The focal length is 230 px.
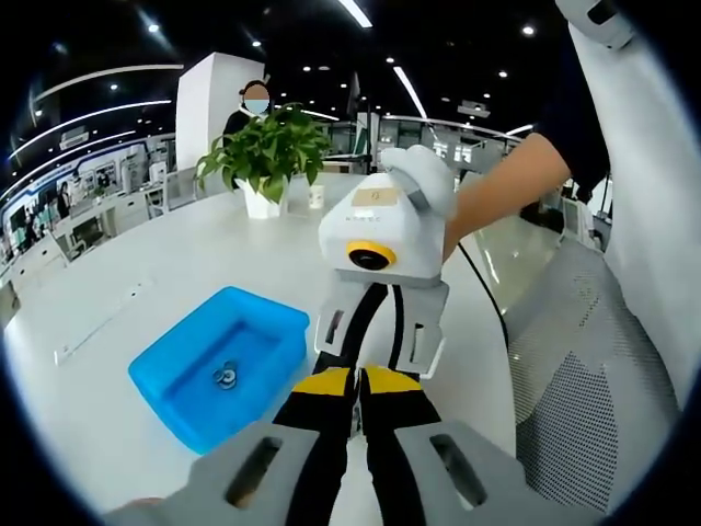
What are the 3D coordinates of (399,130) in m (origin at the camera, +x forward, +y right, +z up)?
(5.035, 1.101, 3.345)

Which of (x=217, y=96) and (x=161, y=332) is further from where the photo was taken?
(x=217, y=96)

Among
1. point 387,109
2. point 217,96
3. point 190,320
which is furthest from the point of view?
point 387,109

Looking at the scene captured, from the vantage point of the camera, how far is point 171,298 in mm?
292

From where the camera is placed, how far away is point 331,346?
0.162 m

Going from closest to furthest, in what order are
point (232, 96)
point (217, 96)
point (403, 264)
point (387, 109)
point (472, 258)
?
1. point (403, 264)
2. point (472, 258)
3. point (217, 96)
4. point (232, 96)
5. point (387, 109)

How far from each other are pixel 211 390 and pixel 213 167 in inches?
21.62

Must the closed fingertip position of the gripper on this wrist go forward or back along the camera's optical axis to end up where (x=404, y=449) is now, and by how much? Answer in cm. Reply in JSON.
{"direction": "back", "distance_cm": 6.9}

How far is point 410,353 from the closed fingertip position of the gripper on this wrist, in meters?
0.042

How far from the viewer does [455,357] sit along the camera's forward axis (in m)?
0.234

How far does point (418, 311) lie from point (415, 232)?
61 millimetres

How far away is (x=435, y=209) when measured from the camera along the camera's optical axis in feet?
0.399

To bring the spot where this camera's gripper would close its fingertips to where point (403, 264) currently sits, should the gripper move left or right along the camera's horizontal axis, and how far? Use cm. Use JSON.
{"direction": "right", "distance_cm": 2.4}

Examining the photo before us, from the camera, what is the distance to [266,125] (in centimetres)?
54.4

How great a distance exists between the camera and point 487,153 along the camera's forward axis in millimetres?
4659

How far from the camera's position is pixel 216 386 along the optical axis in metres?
0.179

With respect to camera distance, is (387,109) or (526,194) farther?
(387,109)

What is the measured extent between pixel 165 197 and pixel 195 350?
2388mm

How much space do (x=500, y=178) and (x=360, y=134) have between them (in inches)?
71.65

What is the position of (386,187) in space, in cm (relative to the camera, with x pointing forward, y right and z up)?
(12.2, 1.7, 4.2)

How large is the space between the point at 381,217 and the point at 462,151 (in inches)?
240.29

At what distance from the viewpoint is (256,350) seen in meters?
0.232

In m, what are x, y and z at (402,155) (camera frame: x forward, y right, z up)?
(0.124, 0.028, 0.065)

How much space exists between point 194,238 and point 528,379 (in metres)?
0.745

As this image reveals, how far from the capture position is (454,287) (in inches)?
14.38

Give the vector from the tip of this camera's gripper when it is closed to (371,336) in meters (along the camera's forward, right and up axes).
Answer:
(0.151, 0.016, -0.027)

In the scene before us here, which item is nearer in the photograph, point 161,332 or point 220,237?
point 161,332
